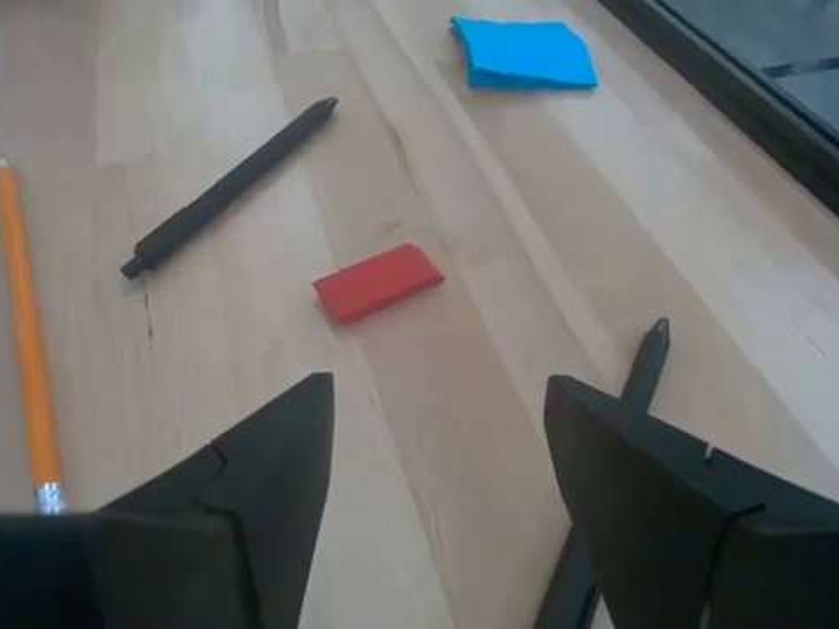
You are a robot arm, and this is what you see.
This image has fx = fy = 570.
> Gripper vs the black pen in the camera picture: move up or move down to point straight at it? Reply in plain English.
Shift up.
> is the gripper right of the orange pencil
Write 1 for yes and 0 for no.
1
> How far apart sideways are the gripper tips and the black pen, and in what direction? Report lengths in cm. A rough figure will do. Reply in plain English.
Close to 8cm left.
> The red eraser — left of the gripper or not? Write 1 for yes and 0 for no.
1
